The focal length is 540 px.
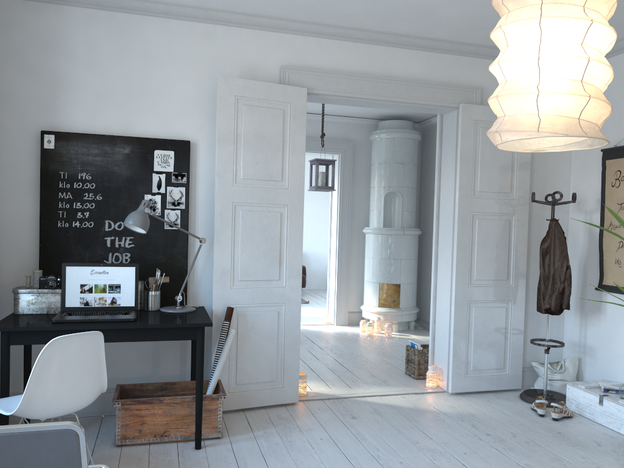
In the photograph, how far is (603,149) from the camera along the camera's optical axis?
4.30 meters

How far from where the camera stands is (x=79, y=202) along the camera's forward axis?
141 inches

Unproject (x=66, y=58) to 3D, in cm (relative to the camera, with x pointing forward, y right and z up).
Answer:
(359, -163, 123)

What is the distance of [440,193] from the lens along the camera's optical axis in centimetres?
467

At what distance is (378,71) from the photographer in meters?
4.18

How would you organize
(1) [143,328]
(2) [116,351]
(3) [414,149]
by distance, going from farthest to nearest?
1. (3) [414,149]
2. (2) [116,351]
3. (1) [143,328]

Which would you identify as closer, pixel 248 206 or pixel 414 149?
pixel 248 206

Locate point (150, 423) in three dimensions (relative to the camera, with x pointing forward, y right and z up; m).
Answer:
(3.24, -0.97, -1.08)

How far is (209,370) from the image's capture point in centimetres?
392

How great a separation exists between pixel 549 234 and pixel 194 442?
9.87 ft

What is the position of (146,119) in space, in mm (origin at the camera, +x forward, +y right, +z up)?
(3735, -1144, 863)

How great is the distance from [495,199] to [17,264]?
11.7ft

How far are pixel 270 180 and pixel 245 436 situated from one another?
1.74m

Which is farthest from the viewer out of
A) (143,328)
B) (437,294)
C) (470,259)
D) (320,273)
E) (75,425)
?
(320,273)

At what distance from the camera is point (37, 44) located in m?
3.53

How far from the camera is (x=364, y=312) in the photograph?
7.17 meters

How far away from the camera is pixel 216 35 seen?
384 cm

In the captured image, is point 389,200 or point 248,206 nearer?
point 248,206

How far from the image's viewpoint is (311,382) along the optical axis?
461 centimetres

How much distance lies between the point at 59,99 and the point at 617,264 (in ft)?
13.9

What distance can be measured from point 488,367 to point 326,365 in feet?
4.96

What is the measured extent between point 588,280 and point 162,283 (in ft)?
11.2

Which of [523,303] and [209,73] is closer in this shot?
[209,73]
